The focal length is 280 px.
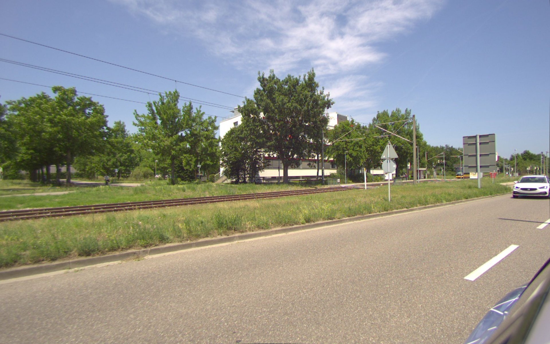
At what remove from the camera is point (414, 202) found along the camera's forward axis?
12.5 meters

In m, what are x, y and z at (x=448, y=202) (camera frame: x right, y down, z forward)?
(8.76, 1.62, 14.04)

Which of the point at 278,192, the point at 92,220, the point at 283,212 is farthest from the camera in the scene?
the point at 278,192

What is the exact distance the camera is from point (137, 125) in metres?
31.8

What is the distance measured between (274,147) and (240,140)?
4497mm

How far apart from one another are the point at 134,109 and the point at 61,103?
809 cm

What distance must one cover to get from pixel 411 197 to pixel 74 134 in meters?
36.4

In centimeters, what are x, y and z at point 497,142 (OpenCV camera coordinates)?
(1921, -215, 2414)

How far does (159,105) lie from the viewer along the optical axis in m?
32.8

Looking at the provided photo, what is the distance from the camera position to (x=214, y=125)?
3382 centimetres

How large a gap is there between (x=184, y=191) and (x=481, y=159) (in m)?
25.4

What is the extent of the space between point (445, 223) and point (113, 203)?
626 inches

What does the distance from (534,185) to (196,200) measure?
21121 mm

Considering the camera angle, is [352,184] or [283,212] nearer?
[283,212]

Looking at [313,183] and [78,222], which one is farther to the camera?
[313,183]

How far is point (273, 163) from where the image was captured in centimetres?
4855

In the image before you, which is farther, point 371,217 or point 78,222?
point 371,217

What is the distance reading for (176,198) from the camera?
20227 mm

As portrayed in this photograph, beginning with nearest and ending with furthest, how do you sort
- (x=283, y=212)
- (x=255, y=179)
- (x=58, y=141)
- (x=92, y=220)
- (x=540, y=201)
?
(x=92, y=220), (x=283, y=212), (x=540, y=201), (x=58, y=141), (x=255, y=179)

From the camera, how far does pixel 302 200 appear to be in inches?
530

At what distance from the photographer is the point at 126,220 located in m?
7.10

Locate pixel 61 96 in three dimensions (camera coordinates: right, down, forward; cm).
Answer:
(-2496, -831, 3387)

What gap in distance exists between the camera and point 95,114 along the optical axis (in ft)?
109
